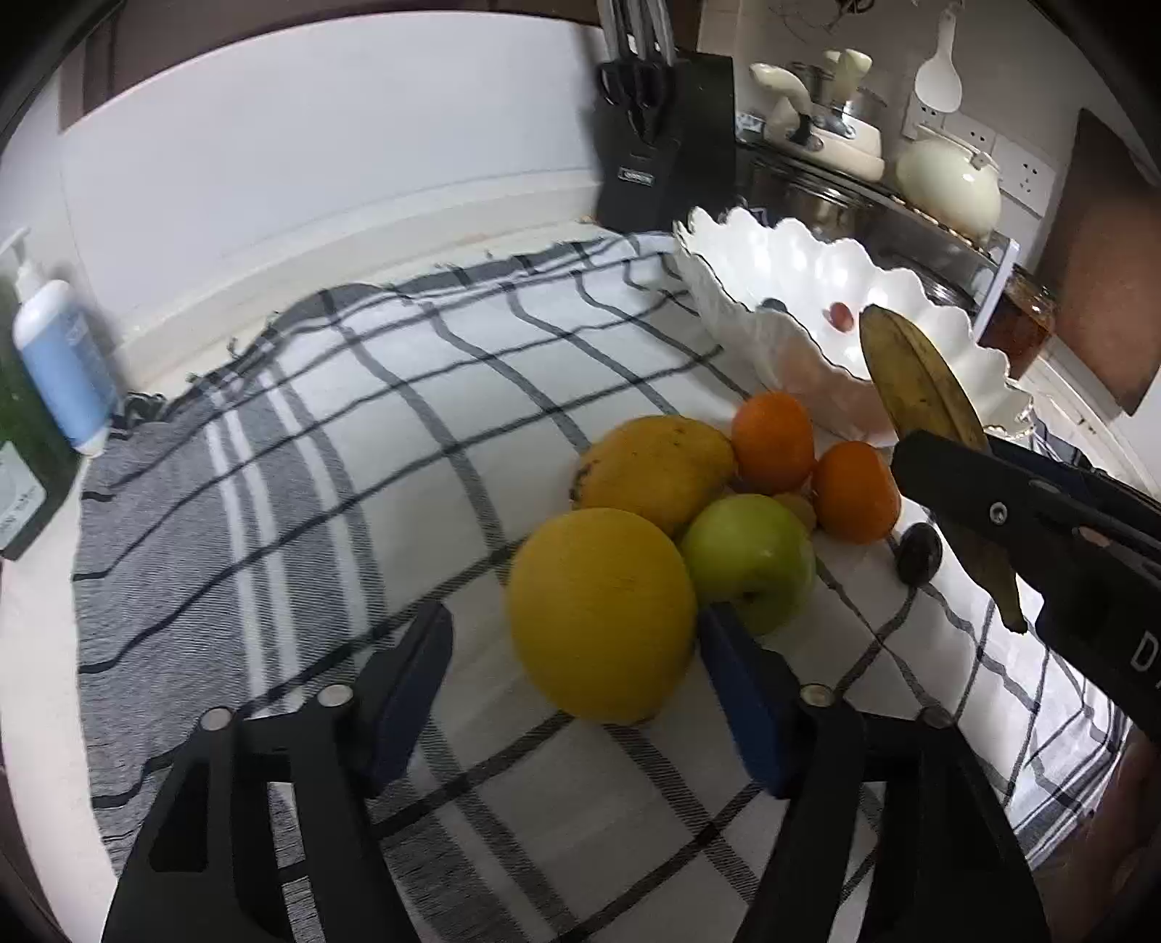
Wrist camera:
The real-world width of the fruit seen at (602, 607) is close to 1.8 in.
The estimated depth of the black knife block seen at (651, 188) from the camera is 14.5 in.
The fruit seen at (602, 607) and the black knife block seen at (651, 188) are 17.0 in apart.
